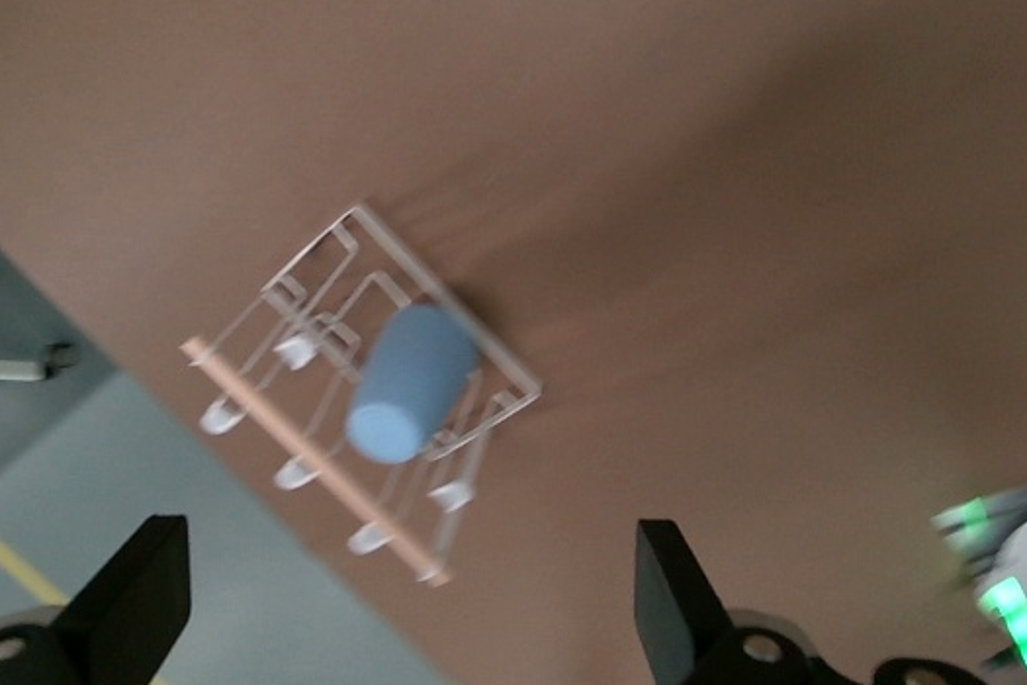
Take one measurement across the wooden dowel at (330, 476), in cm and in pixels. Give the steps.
Physical size ≈ 25.1 cm
Endpoints: (186, 341), (443, 582)
Size in the image = √((443 − 186)² + (582 − 341)²) = 352 px
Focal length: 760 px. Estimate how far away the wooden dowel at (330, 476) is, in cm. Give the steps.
Distance = focal length × physical size / size in the image = 760 × 25.1 / 352 = 54.2 cm
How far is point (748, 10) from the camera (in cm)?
47.8
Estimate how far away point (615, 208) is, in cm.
56.2
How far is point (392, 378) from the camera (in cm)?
54.4
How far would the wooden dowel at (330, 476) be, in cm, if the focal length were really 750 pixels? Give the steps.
Distance = focal length × physical size / size in the image = 750 × 25.1 / 352 = 53.5 cm
